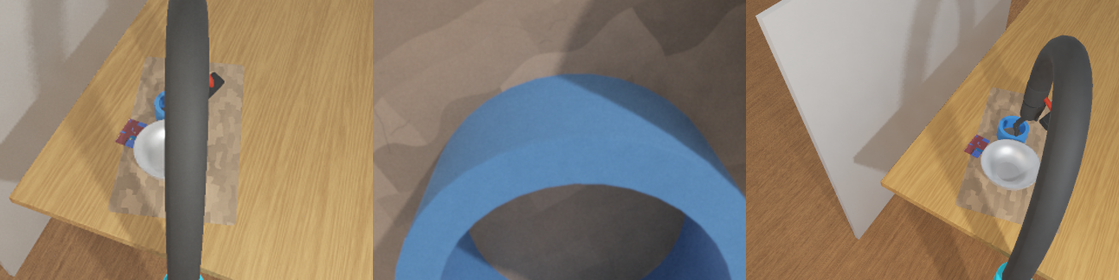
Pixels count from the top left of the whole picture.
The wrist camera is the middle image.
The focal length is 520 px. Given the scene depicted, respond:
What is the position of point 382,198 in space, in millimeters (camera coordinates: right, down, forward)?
(-62, 20, 177)

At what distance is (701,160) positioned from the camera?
0.125 metres

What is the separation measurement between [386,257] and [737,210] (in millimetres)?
125

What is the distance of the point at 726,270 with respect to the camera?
0.450 feet

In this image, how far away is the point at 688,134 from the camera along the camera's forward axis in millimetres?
140

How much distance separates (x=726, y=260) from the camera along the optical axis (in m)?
0.131

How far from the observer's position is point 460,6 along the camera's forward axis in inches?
5.92

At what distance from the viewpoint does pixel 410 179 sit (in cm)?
17.4

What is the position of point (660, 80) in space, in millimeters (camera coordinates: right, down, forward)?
(31, -18, 162)

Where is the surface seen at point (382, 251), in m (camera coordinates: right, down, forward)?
(-0.065, 0.041, 0.186)

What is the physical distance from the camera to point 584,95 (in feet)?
0.466

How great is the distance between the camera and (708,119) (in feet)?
0.549

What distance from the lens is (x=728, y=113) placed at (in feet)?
0.547
